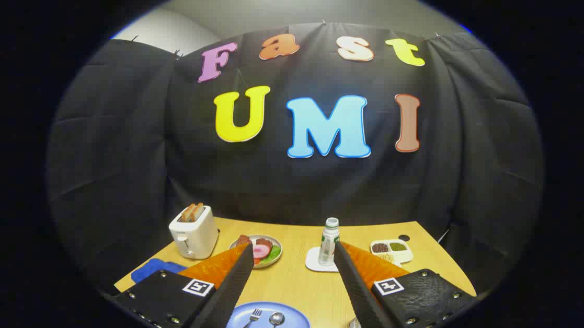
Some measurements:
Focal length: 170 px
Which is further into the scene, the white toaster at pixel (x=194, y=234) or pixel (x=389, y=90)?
The more distant is pixel (x=389, y=90).
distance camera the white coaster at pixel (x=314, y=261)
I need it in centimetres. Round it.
It's about 49 centimetres away.
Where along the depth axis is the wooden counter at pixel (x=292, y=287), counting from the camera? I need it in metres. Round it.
0.37 metres.
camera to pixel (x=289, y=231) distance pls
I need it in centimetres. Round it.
73 centimetres, roughly.
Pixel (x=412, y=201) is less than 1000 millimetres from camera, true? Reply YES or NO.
YES
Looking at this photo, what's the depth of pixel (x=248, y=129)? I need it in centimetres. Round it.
Pixel (x=248, y=129) sits about 76 centimetres away.
